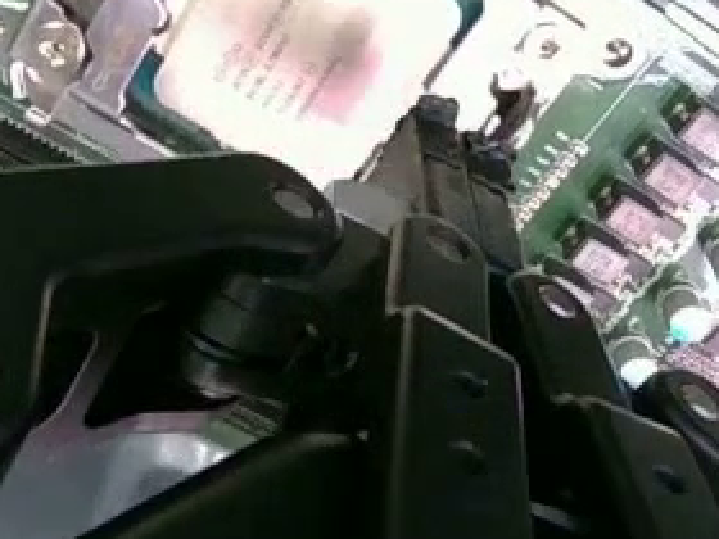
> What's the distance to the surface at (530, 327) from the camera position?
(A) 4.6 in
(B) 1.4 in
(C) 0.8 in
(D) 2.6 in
A
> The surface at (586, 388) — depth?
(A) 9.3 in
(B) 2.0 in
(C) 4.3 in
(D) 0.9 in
C
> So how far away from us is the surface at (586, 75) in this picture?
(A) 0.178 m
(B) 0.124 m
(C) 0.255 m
A
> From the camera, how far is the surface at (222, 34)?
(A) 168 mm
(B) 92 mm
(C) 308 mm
A
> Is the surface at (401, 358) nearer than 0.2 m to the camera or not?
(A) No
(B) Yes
B
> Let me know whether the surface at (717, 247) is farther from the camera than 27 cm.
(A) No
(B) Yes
A
